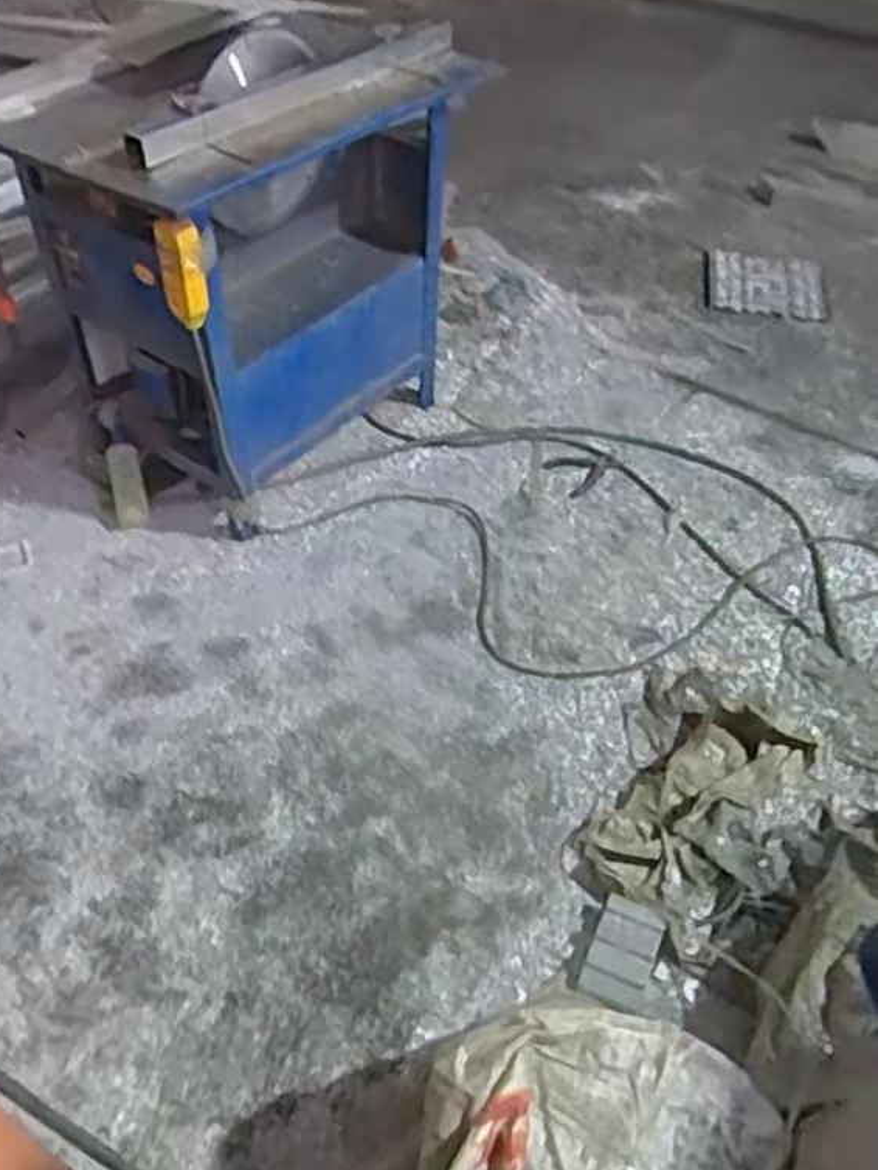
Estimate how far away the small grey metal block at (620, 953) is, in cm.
119.9
